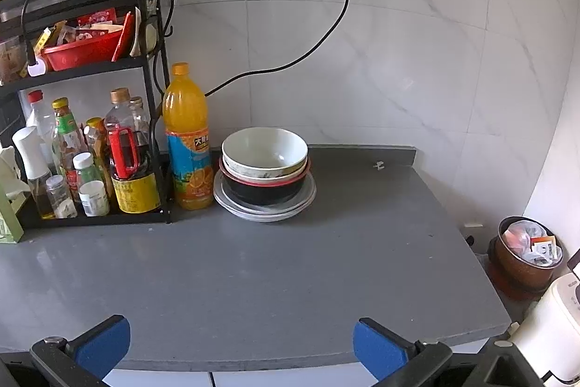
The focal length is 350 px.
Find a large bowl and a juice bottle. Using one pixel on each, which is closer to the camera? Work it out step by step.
Large bowl: at (252, 151), depth ≈ 68.5 cm
Juice bottle: at (185, 109), depth ≈ 59.1 cm
Compare the depths: 59.1 < 68.5
Answer: juice bottle
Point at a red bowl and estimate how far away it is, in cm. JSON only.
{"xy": [84, 52], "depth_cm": 51.7}
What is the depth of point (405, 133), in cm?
80.2
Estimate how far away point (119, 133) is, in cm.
59.2
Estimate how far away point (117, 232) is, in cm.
67.8
